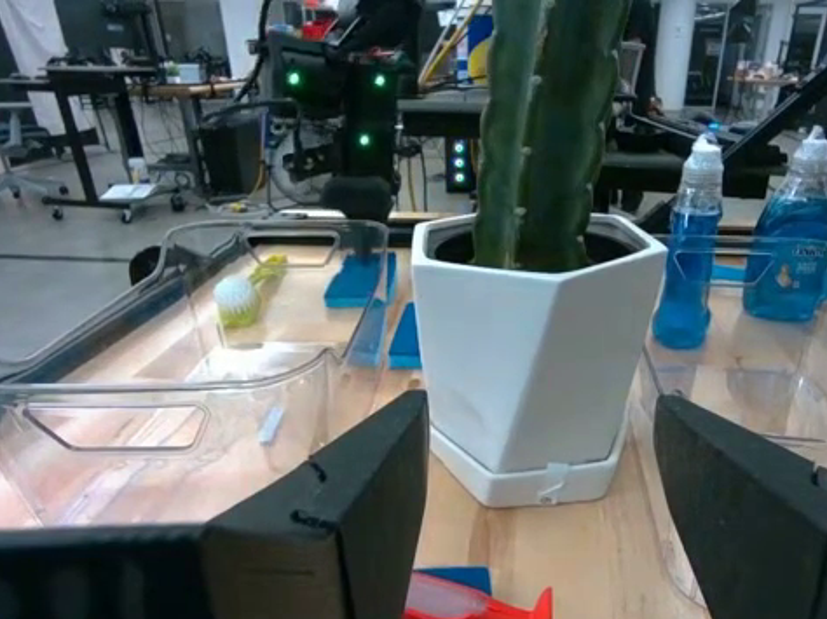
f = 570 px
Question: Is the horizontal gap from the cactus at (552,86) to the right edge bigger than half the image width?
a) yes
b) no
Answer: b

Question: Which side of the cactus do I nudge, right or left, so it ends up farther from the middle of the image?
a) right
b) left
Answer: b

